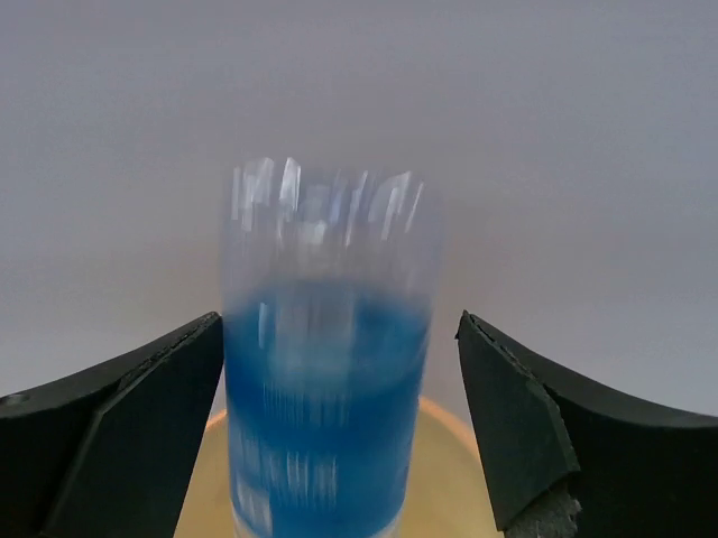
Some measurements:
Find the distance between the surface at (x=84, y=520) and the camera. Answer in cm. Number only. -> 7.8
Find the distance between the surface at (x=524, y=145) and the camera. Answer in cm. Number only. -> 25.8
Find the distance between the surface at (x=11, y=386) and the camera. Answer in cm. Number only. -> 37.9
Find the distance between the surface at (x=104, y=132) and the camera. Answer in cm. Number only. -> 25.7
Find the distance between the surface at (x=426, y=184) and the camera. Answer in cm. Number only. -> 27.3
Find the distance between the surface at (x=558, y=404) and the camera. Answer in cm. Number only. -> 7.7
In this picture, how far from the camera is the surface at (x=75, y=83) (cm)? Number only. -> 24.2
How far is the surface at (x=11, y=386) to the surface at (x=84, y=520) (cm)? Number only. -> 39.8
